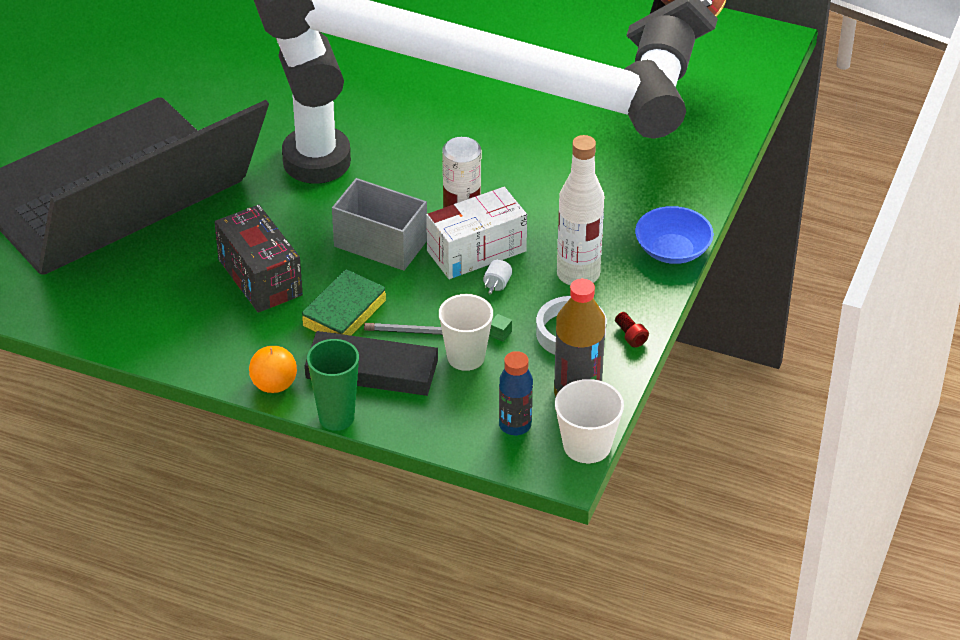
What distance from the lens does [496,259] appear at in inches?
124.76

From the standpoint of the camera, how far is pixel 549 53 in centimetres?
312.0

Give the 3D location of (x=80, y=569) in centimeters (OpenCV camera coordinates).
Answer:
(-65.1, 40.6, 374.3)

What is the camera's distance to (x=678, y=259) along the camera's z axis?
3133mm

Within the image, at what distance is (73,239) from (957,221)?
1.270 m

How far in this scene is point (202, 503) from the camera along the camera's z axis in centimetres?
384.5

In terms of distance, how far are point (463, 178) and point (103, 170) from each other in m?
0.537

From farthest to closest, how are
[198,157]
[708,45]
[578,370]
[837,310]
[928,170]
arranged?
[837,310], [708,45], [198,157], [578,370], [928,170]

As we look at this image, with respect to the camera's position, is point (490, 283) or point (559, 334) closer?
point (559, 334)

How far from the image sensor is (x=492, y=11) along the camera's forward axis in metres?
3.583

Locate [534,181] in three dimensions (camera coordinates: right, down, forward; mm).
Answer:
(78, -199, 3295)

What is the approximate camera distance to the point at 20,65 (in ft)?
11.427

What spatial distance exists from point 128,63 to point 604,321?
3.238 feet

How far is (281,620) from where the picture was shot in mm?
3669

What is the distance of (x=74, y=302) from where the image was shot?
10.217 ft

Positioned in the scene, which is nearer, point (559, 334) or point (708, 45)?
point (559, 334)

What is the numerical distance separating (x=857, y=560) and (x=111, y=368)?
1082mm
